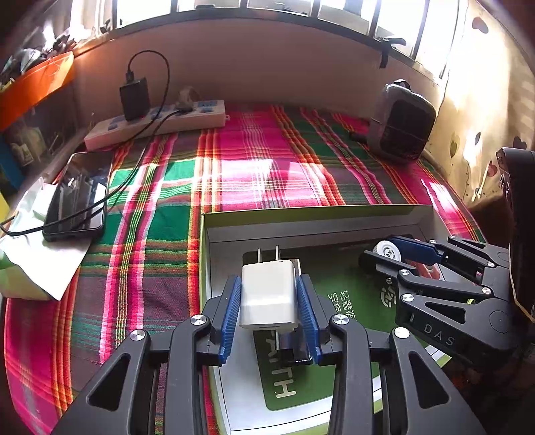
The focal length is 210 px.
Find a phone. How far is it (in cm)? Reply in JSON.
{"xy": [92, 183], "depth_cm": 17.0}
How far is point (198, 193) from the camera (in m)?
0.194
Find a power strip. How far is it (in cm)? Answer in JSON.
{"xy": [209, 113], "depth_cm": 27.2}
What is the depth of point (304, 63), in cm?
32.0
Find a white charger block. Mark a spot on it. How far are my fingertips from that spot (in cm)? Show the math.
Where the fingertips would meet: pixel (266, 281), depth ≈ 13.1 cm
White charger block: pixel (268, 284), depth ≈ 11.5 cm
Ahead = object depth - fingertip depth = 11.5 - 13.1 = -1.6 cm
Right of the fingertips ≈ 0.1 cm
Down from the fingertips ≈ -0.2 cm
Straight-line distance = √(ahead² + right² + down²) = √((-1.6)² + 0.1² + (-0.2)²) = 1.6 cm
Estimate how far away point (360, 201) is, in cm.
22.0
